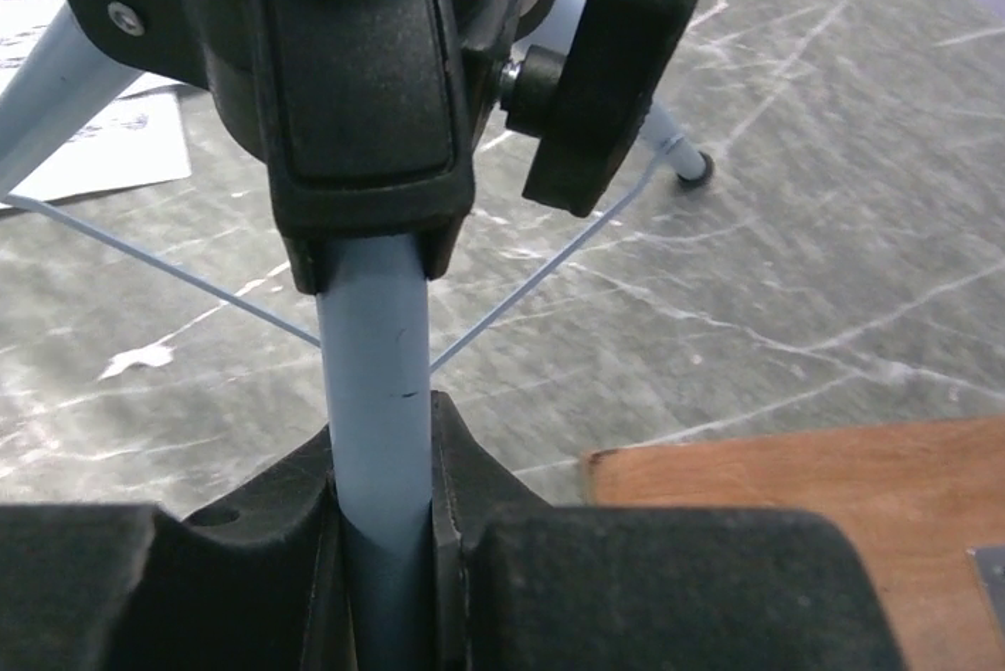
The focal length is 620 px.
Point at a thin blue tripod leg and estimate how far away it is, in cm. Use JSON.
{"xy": [372, 305], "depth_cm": 7.5}
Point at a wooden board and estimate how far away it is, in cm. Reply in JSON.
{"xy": [909, 483], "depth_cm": 28.8}
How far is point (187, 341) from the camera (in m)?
0.296
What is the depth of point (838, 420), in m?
0.309
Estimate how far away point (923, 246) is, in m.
0.350
